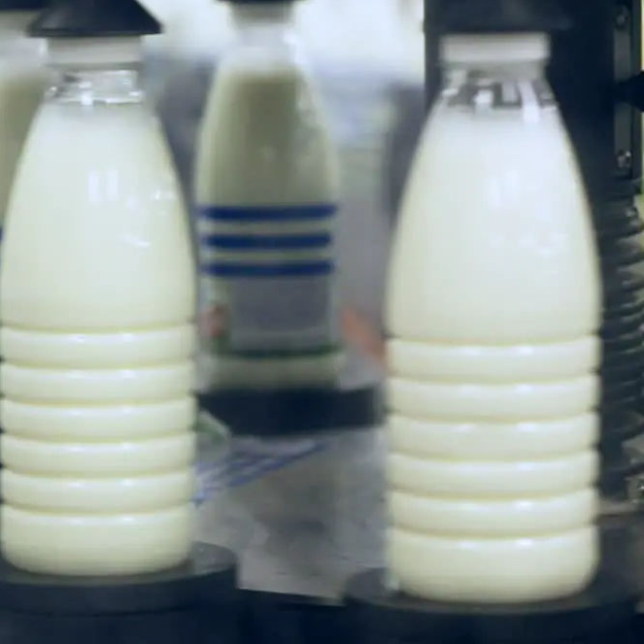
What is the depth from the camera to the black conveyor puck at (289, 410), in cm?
175.1
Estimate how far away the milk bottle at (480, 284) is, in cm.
124.9
